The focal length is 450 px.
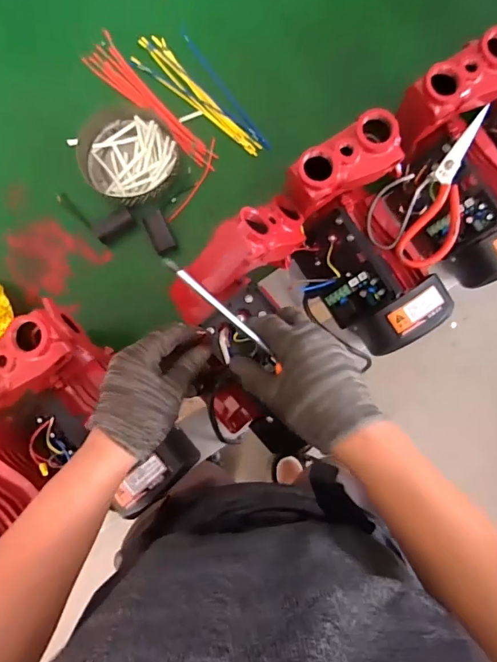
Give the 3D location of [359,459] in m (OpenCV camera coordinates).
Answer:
(0.088, 0.102, 0.356)

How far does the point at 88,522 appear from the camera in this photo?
14.19 inches

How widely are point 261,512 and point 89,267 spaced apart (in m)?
0.408

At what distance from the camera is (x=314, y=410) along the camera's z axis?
14.68 inches

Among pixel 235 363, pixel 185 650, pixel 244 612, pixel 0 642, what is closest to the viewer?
pixel 185 650

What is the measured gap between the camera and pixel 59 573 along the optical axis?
33.5 cm

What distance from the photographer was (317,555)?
31.3 cm

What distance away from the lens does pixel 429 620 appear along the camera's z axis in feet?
0.923

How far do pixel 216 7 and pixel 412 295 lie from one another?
614 mm

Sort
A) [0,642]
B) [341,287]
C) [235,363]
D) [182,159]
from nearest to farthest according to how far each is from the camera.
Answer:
[0,642]
[235,363]
[341,287]
[182,159]

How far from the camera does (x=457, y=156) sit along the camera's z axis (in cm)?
51.5

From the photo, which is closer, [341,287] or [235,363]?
[235,363]

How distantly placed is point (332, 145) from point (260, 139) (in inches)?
8.97

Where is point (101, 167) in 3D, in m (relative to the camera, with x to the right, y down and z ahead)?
(-0.213, -0.237, 0.650)

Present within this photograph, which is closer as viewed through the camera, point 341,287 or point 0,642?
point 0,642

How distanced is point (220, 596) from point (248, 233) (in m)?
0.304

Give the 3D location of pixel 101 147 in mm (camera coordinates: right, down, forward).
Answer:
(-211, -265, 646)

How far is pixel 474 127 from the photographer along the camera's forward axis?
0.510 m

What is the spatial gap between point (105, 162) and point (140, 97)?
0.353 feet

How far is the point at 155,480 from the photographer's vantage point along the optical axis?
51.2 centimetres

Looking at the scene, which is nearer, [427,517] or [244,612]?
[244,612]

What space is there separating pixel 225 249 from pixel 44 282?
0.337 meters

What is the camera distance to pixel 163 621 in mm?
257
